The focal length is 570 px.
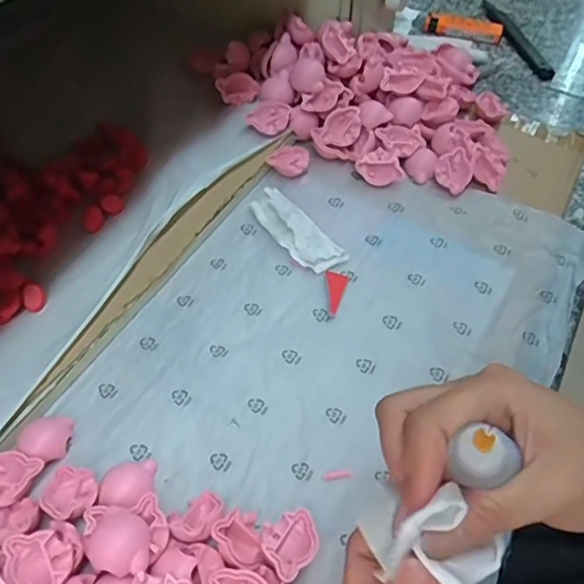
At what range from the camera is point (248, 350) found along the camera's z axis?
362 mm

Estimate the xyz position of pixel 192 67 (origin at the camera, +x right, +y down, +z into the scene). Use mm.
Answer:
(-88, -197, 505)

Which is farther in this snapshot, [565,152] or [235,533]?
[565,152]

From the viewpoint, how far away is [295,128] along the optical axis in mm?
473

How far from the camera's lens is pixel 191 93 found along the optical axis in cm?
49.5

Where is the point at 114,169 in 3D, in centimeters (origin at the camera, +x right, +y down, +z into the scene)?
(-13.0, -8.9, 42.0)

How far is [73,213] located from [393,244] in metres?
0.230

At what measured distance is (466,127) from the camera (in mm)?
475

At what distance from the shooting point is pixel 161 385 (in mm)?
346

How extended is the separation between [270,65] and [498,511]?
40.3cm

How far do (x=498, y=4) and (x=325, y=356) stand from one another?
536mm

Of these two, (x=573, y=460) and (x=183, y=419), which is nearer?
(x=573, y=460)

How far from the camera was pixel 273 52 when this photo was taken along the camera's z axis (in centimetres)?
48.2

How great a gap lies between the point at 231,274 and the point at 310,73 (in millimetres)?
184

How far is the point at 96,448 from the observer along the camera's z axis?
32.3cm

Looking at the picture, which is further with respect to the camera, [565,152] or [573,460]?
[565,152]

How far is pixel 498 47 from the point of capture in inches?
23.94

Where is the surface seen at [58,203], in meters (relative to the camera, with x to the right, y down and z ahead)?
(-0.164, -0.062, 0.404)

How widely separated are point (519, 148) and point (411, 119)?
0.098m

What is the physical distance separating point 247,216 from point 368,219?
91 millimetres

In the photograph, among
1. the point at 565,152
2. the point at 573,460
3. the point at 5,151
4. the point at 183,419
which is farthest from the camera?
the point at 565,152

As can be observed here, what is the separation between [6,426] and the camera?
318 mm

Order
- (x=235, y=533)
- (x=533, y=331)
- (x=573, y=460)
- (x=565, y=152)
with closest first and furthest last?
(x=573, y=460)
(x=235, y=533)
(x=533, y=331)
(x=565, y=152)
